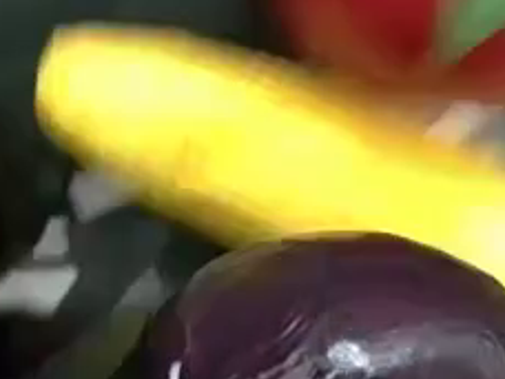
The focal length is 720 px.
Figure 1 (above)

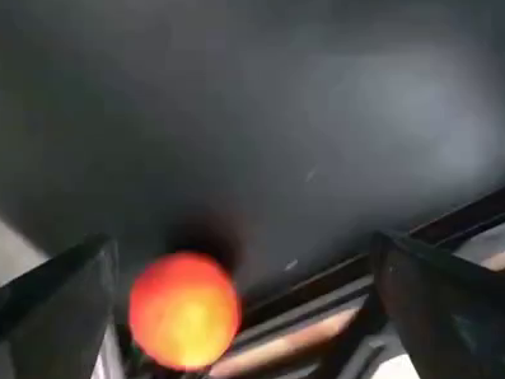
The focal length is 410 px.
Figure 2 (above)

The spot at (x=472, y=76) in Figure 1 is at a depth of 5.0 inches.
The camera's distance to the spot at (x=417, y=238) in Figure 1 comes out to 5.0 inches.
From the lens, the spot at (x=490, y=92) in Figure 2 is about 9.0 inches away.
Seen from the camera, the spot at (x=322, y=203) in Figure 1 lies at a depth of 5.1 inches.
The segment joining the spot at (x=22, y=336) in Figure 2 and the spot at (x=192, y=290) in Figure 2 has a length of 8.5 inches.
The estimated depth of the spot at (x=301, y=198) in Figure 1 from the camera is 5.1 inches.
